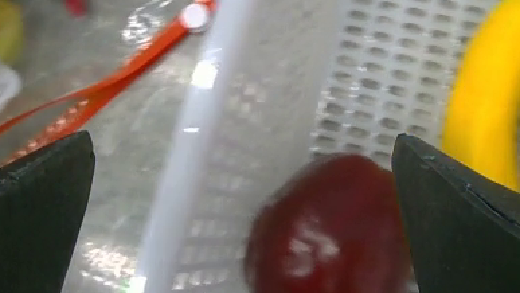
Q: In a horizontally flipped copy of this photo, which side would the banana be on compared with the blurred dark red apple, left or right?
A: Left.
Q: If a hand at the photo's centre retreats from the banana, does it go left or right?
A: Left.
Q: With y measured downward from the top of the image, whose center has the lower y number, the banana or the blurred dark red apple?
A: The banana.
